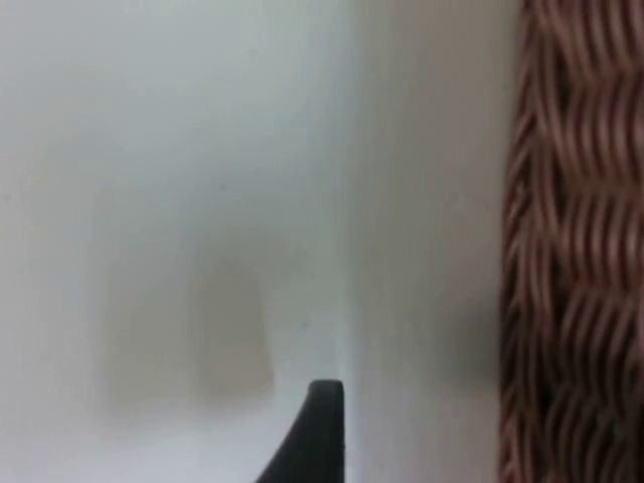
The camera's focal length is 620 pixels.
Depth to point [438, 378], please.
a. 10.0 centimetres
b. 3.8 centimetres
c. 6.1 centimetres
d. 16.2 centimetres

d

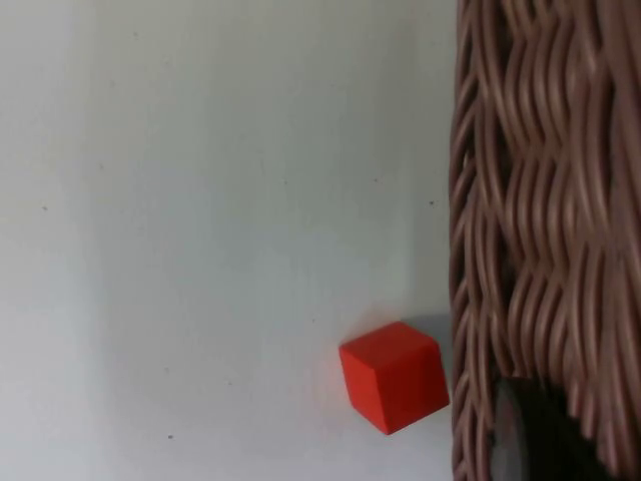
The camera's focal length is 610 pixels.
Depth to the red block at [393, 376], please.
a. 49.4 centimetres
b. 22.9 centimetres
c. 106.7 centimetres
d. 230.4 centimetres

b

